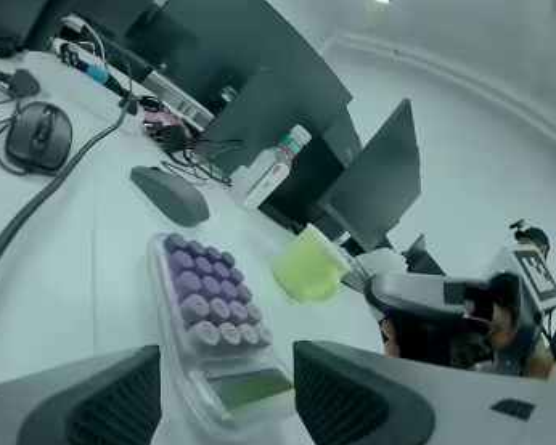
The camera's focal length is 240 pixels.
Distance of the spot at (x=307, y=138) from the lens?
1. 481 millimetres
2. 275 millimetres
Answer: 1
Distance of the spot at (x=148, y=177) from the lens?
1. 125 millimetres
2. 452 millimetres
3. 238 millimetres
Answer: 3
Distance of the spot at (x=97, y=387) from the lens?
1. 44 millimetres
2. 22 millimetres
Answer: 1
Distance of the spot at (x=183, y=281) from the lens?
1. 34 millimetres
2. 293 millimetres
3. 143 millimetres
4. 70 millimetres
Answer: 3
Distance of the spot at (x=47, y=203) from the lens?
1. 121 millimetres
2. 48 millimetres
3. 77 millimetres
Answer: 1
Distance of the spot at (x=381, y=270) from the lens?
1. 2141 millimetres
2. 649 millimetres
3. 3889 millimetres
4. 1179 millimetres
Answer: 4
